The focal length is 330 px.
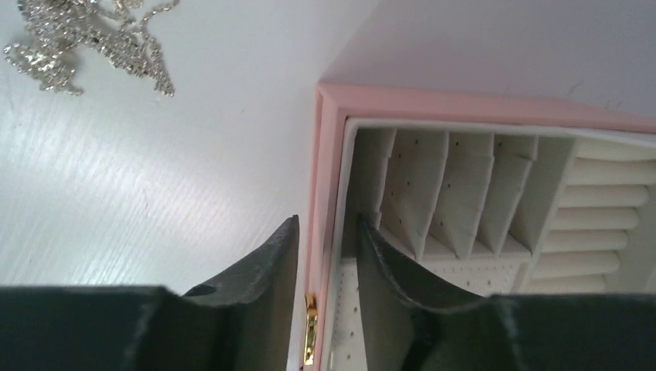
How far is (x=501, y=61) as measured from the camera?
19.7 cm

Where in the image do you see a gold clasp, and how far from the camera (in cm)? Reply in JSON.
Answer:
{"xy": [309, 332], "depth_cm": 16.0}

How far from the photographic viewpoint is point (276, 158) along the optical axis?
0.202 meters

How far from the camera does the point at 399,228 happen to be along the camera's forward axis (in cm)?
15.0

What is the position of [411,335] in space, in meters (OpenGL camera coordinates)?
(0.013, -0.024, -0.053)

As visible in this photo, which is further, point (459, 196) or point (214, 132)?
point (214, 132)

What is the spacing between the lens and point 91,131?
0.181 metres

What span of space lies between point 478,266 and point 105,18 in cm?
21.7

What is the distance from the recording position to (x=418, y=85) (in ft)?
0.645

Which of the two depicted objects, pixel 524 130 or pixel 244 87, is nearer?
pixel 524 130

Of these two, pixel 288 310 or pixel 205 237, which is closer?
pixel 288 310

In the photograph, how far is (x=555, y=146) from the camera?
143 millimetres

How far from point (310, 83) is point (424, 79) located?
0.067 metres

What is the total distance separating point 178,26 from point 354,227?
13.4 cm

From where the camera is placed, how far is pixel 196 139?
191mm

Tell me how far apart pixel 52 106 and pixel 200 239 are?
108 millimetres

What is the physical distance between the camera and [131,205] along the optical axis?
0.659 ft

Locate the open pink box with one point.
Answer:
(323, 154)

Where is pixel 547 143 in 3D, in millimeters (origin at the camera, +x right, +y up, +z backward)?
(94, 18, -143)
